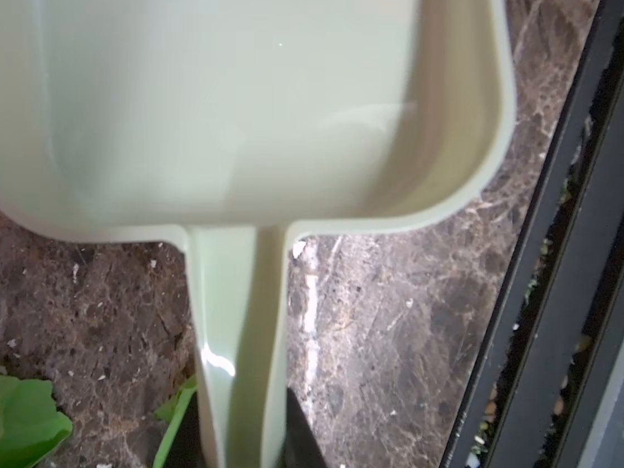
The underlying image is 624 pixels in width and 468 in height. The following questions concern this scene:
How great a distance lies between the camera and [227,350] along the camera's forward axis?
0.254 ft

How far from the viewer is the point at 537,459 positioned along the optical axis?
20.5 centimetres

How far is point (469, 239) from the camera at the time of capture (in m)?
0.184

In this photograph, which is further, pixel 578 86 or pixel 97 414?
pixel 578 86

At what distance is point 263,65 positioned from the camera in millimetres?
101

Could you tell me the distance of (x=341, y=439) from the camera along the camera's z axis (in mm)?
185

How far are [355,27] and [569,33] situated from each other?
0.414 ft

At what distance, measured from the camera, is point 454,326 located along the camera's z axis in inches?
7.41

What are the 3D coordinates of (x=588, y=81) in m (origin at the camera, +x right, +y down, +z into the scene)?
(0.119, -0.064, 0.185)

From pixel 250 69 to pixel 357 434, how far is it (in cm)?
15.7

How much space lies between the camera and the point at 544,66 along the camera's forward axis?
0.180m

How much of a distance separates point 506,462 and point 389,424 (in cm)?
5.7

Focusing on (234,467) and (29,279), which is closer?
(234,467)

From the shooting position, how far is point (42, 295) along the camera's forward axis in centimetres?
14.9

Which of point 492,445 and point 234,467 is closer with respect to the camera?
point 234,467

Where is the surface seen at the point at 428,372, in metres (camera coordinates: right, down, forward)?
(0.050, 0.057, 0.189)

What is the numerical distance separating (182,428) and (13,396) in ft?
0.422

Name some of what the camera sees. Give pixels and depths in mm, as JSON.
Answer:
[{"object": "pale-green plastic dustpan", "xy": [229, 45], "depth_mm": 99}]
